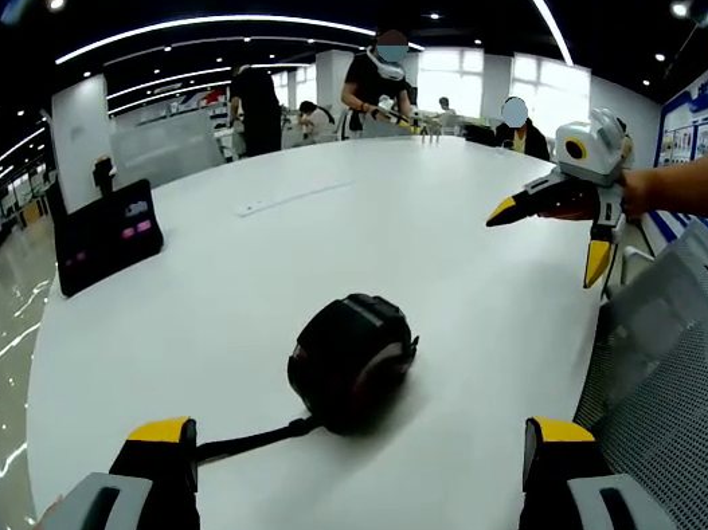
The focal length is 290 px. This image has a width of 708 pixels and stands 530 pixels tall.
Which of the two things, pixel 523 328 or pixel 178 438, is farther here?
pixel 523 328

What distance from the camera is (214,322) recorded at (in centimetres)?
27.9

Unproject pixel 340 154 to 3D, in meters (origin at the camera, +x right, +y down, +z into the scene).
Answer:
(-0.054, -0.416, 1.018)

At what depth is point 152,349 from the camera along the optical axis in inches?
9.50

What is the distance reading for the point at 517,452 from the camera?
0.152 m

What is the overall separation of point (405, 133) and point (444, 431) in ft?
5.556

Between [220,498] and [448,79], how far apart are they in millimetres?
6388

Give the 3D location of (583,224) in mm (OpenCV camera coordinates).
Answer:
(575, -118, 542)

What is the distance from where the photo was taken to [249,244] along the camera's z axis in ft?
1.386

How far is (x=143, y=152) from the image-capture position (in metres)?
0.829

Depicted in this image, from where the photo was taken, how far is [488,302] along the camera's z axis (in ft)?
0.987

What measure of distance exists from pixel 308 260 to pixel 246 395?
0.208 m

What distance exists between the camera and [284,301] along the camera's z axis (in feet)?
1.014

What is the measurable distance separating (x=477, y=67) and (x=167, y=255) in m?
6.001

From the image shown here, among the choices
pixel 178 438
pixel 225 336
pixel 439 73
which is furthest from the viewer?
pixel 439 73

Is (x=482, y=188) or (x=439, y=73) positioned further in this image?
(x=439, y=73)

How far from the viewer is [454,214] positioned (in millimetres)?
526

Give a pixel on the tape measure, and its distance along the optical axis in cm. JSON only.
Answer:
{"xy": [352, 362], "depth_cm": 14.8}
